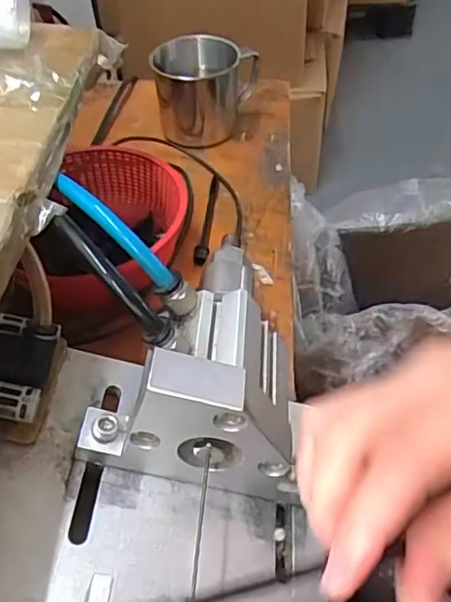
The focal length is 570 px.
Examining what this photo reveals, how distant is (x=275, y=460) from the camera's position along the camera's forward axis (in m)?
0.242

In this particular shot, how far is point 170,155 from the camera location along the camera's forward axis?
1.594 feet

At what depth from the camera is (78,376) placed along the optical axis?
28.0cm

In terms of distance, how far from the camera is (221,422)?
221 millimetres

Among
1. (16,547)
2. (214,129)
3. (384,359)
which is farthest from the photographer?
(384,359)

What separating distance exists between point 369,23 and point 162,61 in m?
1.989

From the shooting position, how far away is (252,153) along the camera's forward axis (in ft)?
1.612

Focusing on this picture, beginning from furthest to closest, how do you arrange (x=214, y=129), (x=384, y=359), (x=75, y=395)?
(x=384, y=359)
(x=214, y=129)
(x=75, y=395)

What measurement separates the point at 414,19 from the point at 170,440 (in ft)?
8.052

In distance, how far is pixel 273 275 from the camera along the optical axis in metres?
0.394

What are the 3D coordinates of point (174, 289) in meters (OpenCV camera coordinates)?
(-0.022, -0.005, 0.247)

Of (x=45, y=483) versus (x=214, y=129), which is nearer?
(x=45, y=483)

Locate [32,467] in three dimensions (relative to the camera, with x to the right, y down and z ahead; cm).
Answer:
(-8.3, 7.1, 24.5)

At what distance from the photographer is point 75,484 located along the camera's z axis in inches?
9.71

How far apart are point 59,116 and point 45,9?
1410 mm

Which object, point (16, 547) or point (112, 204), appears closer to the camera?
point (16, 547)

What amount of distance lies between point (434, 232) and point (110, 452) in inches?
28.76

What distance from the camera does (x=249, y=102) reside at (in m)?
0.526

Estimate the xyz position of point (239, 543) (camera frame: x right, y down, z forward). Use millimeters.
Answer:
(6, 106, 252)

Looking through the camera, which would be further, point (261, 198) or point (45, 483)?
point (261, 198)

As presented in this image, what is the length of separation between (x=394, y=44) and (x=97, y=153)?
225.4 cm

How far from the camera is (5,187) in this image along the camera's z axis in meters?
0.229

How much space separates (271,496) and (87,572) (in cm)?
8.8
